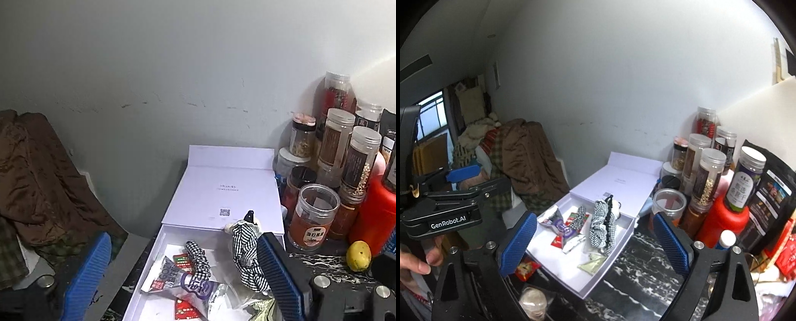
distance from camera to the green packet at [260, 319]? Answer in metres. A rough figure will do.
The camera sees the green packet at [260, 319] at a depth of 0.29 m.
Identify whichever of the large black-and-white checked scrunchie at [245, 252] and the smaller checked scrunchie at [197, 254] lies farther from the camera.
Of the large black-and-white checked scrunchie at [245, 252] and the smaller checked scrunchie at [197, 254], the one sitting further away is the smaller checked scrunchie.
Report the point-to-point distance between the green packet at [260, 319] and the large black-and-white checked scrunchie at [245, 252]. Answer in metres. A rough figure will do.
The Euclidean distance from the green packet at [260, 319] to the large black-and-white checked scrunchie at [245, 252] measures 0.11 m.
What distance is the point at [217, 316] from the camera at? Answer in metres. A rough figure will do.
The point at [217, 316] sits 0.31 m from the camera.
